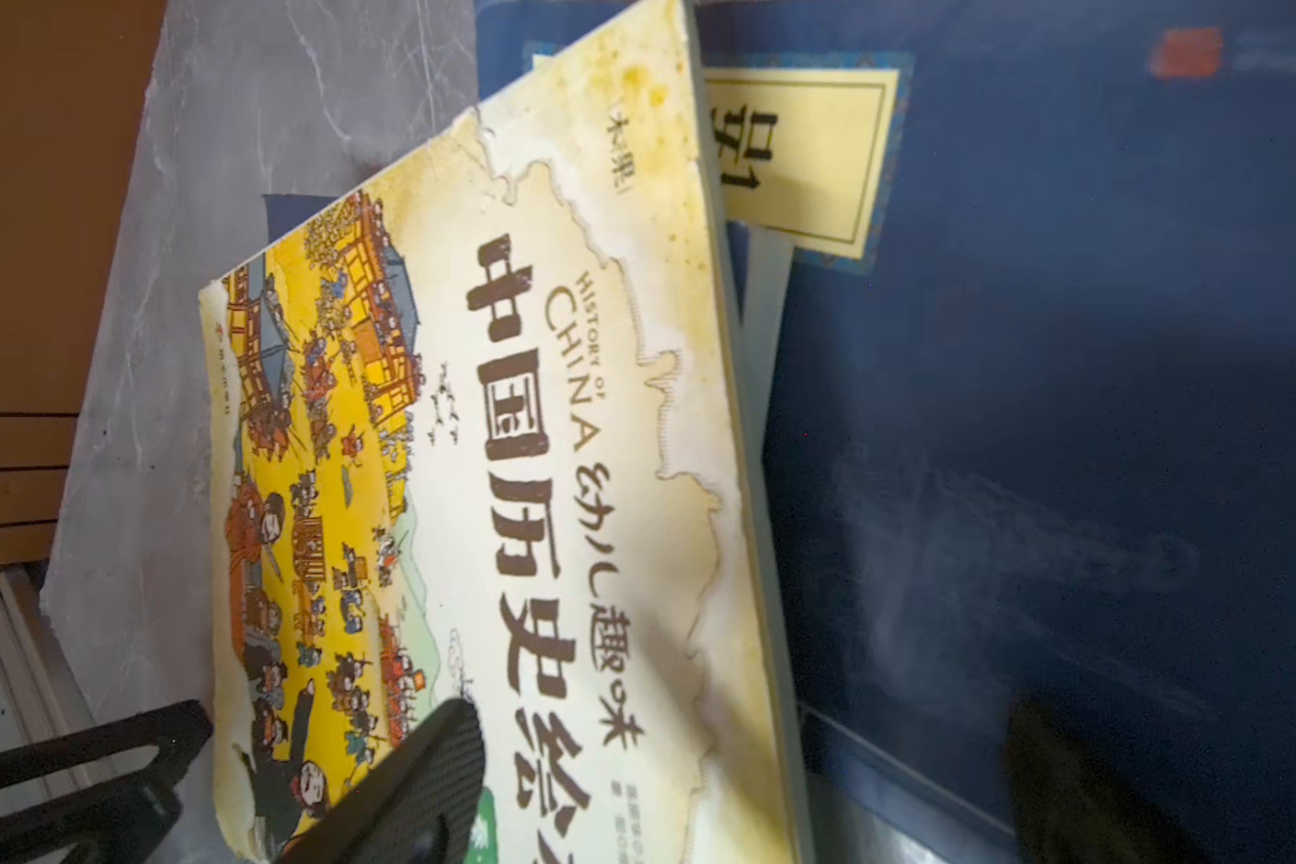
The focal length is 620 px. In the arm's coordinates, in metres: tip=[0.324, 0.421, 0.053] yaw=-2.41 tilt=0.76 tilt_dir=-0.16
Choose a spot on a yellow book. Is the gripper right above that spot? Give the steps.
Yellow book: pixel (493, 529)
Spot straight below the gripper: (757, 711)
Error right in the picture ≈ -0.069 m
Error up in the picture ≈ 0.023 m
Picture right, in the arm's axes = (cos(yaw), sin(yaw)) = (cos(-2.41), sin(-2.41)) = (-0.744, -0.668)
Picture up, in the arm's axes = (-sin(yaw), cos(yaw)) = (0.668, -0.744)
Move = error right × picture right + error up × picture up = -0.069 × (-0.744, -0.668) + 0.023 × (0.668, -0.744) = (0.067, 0.029) m
Target = tip + move = (0.324, 0.421) + (0.067, 0.029) = (0.391, 0.450) m
Distance to move = √(0.067² + 0.029²) = 0.073 m
Lined up (within 0.02 m)? 0.073 ≥ 0.02, so no
